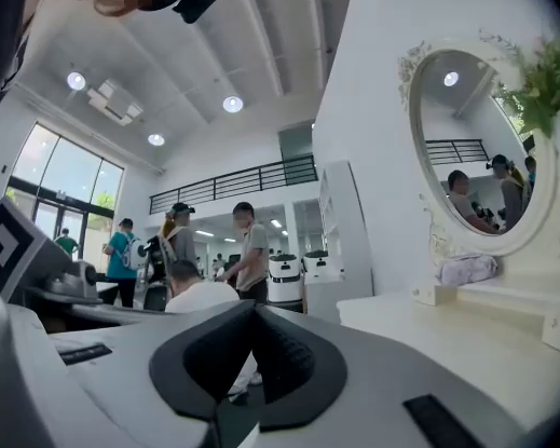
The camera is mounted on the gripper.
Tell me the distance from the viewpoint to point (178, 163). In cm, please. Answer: 500.8 cm
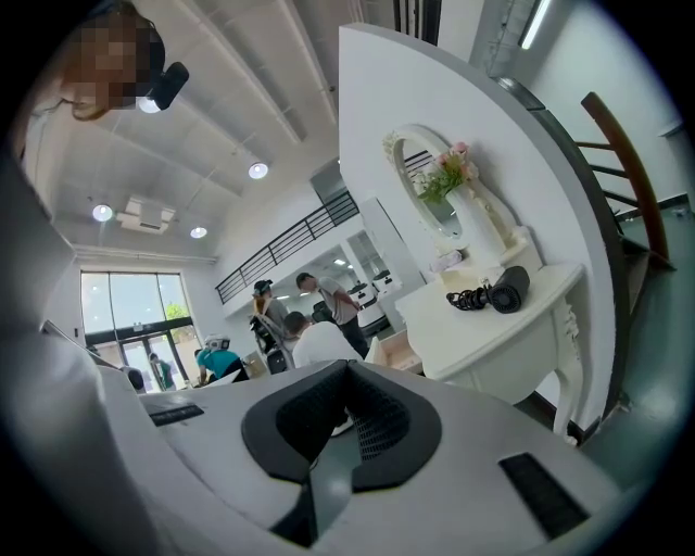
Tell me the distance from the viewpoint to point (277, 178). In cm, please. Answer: 469.7 cm
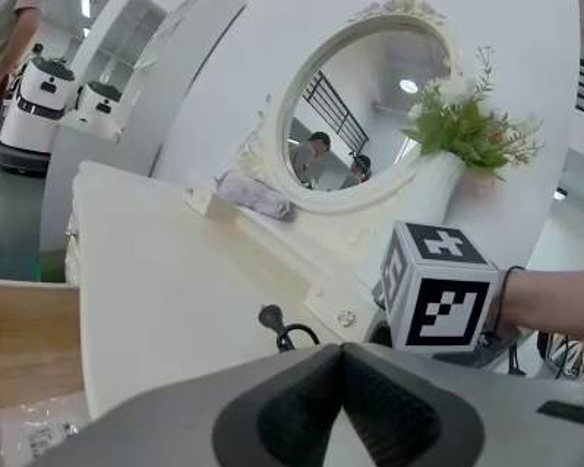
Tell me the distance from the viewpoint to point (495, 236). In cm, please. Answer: 31.0 cm
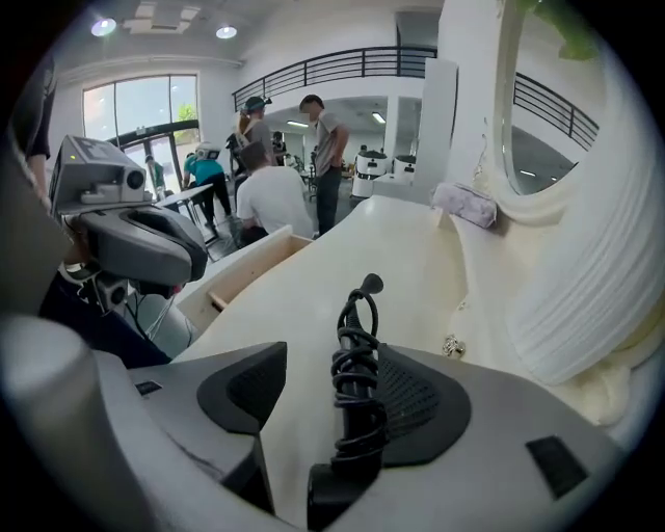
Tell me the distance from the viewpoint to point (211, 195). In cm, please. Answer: 209.8 cm
